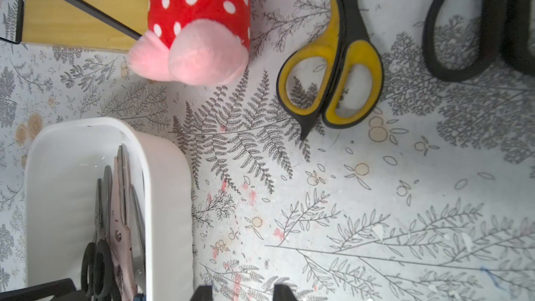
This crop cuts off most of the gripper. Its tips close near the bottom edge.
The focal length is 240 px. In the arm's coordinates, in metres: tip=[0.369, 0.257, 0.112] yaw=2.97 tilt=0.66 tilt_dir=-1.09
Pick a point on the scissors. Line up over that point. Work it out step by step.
Scissors: pixel (506, 2)
Spot straight below the gripper: (296, 239)
Gap right in the picture: about 0.116 m
Gap up in the picture: about 0.134 m
Picture right, in the arm's axes = (cos(yaw), sin(yaw)) = (cos(2.97), sin(2.97)) = (-0.985, 0.171)
Picture up, in the arm's axes = (-sin(yaw), cos(yaw)) = (-0.171, -0.985)
Move = gap right * picture right + gap up * picture up = 0.116 * (-0.985, 0.171) + 0.134 * (-0.171, -0.985) = (-0.137, -0.112) m
Goal = tip + move = (0.369, 0.257) + (-0.137, -0.112) = (0.232, 0.145) m
Distance to move = sqrt((-0.137)^2 + (-0.112)^2) = 0.177 m
Lined up before moving (within 0.02 m)? 0.177 >= 0.02, so no
